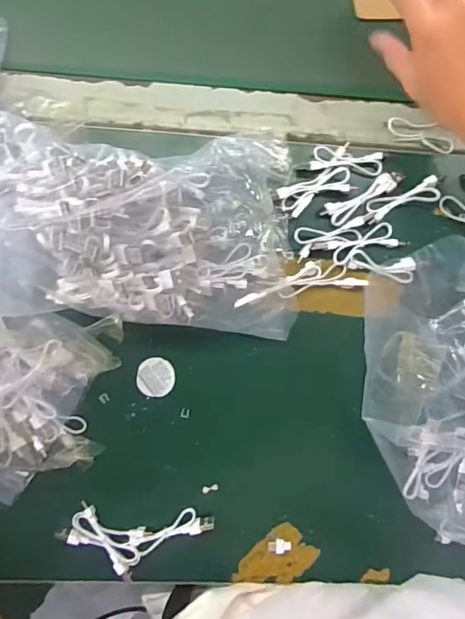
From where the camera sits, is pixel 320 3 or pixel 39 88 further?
pixel 320 3

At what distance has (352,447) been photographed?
488mm

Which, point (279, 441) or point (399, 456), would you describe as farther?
point (279, 441)

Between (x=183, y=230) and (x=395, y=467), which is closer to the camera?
(x=183, y=230)

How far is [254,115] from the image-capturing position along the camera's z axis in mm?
414

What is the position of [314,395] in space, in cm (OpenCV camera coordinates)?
(8.7, 9.1, 49.5)

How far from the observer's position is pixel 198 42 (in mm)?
578

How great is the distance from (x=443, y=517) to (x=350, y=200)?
293 millimetres

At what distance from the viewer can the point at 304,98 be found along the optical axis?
1.384ft

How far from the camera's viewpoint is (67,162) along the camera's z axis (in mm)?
310

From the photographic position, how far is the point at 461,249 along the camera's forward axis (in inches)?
16.06

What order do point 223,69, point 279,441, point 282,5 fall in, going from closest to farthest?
point 279,441 < point 282,5 < point 223,69

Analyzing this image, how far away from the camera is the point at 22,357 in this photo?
1.216 ft

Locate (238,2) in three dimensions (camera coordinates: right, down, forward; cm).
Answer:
(0.7, -36.0, 54.8)

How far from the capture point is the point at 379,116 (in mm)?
423

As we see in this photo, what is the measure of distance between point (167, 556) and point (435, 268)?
354 millimetres

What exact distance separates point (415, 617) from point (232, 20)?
616mm

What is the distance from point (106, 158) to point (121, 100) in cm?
11.5

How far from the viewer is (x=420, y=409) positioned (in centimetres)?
36.4

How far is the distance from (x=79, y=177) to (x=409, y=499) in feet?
1.261

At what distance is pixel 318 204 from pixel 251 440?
24.7 cm

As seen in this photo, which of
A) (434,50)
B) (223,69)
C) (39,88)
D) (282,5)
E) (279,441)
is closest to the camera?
(434,50)

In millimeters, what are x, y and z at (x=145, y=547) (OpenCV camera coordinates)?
(-77, 209, 411)
